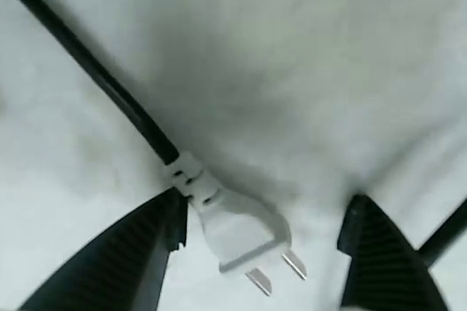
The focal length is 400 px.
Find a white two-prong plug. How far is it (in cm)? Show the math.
Position in the image: (245, 233)
Edges: (205, 236), (264, 204)
Apparent span = sqrt((264 - 205)^2 + (236 - 204)^2) = 67 px
Actual span: about 2.0 cm
Depth = focal length * actual span / apparent span = 400 * 2.0 / 67 = 11.9 cm
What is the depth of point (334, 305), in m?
0.146
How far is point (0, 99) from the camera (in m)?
0.106
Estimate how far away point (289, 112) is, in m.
0.111
